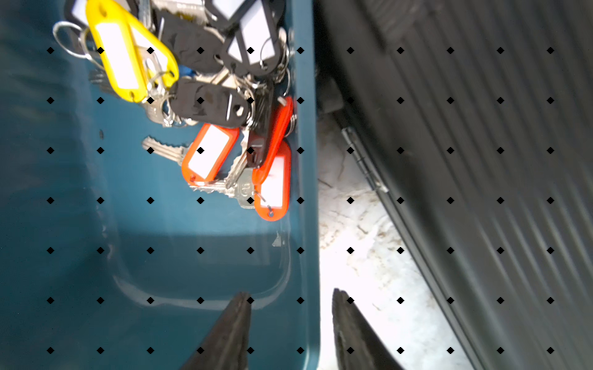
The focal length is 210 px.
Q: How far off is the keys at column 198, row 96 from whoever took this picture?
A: 12.1 cm.
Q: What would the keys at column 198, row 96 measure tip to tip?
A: 4.9 cm.
